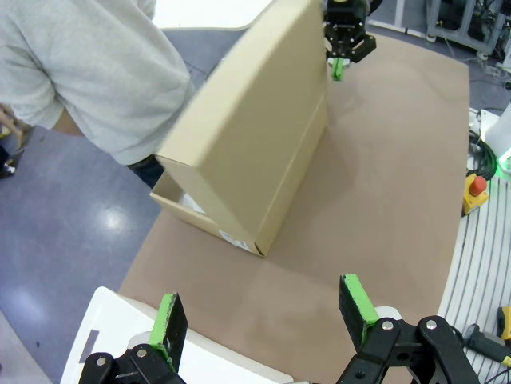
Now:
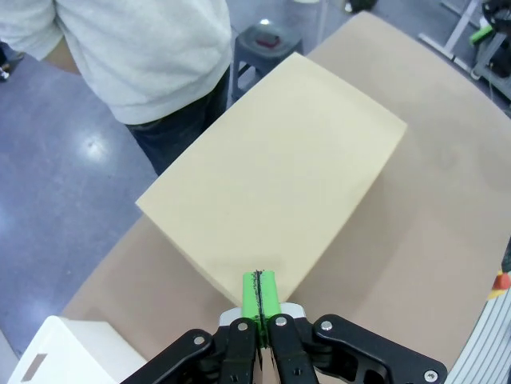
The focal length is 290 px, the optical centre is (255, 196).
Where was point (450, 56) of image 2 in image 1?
[403, 30]
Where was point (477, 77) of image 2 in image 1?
[432, 39]
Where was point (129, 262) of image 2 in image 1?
[157, 252]
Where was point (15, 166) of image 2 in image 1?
[43, 245]
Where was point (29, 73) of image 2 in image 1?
[34, 162]
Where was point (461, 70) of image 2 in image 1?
[416, 38]
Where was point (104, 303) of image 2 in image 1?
[143, 290]
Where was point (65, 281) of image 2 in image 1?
hidden
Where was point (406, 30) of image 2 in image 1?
hidden
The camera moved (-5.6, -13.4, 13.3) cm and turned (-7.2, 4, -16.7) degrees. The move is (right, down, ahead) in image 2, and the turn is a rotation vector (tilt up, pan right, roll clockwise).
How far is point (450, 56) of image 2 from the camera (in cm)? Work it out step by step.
Same point in image 1: (403, 30)
Lens distortion: too large to triangulate
Depth: about 175.4 cm
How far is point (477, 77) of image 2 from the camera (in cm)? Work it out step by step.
Same point in image 1: (432, 39)
Lens distortion: too large to triangulate
Depth: about 165.8 cm
